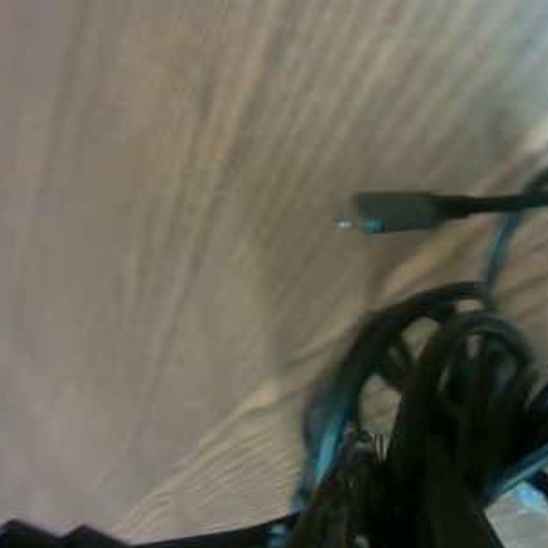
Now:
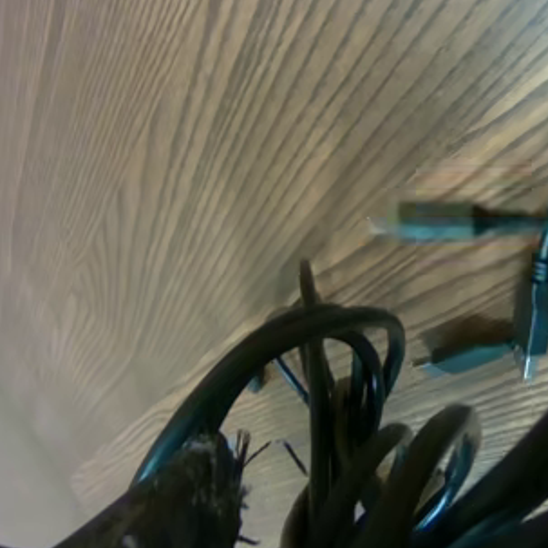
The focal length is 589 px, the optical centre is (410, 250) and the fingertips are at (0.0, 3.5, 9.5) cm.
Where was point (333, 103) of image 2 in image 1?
[320, 191]
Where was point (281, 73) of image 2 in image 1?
[270, 164]
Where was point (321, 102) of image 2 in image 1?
[308, 190]
